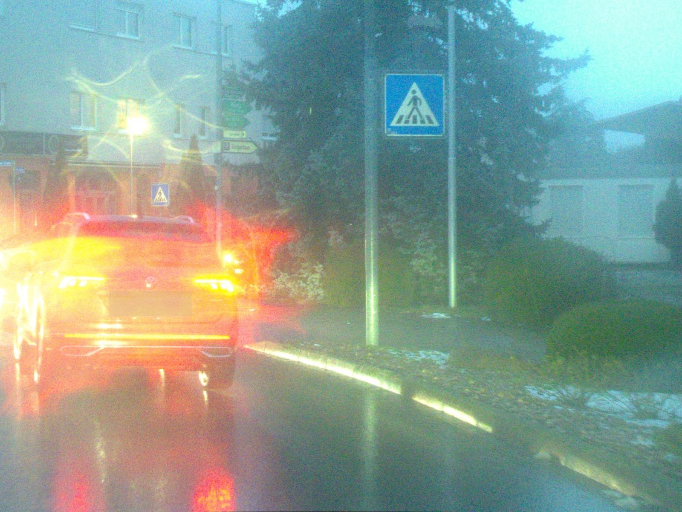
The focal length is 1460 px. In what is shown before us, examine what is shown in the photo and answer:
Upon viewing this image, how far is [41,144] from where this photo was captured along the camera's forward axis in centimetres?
4509

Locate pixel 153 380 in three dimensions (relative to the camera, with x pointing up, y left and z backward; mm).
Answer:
(-1055, 1605, -12478)

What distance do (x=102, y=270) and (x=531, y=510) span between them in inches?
214

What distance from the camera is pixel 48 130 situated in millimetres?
48467

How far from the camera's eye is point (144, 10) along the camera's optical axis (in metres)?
54.2

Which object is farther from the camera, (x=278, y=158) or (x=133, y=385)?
(x=278, y=158)

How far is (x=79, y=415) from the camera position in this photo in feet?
40.0

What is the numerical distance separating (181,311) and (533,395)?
3.28 meters

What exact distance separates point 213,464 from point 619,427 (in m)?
3.53

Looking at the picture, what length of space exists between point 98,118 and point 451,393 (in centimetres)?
4059

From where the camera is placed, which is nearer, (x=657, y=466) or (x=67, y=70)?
(x=657, y=466)

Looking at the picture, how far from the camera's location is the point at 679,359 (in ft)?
47.0

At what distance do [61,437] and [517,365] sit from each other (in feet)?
17.6

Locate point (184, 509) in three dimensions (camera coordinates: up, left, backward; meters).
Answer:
(-2.17, 1.35, -12.60)

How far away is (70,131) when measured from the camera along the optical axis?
4966 centimetres

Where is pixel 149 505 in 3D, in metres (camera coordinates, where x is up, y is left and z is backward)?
(-2.13, 1.64, -12.53)

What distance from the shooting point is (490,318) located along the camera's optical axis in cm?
2305

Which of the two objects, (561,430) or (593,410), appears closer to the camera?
(561,430)

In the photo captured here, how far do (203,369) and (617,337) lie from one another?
14.3 ft

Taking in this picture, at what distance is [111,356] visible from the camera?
12386mm

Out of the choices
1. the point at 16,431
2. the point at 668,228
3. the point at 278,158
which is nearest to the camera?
the point at 16,431

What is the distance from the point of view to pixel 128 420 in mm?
12434

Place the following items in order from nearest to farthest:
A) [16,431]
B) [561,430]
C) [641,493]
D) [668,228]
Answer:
[641,493], [561,430], [16,431], [668,228]
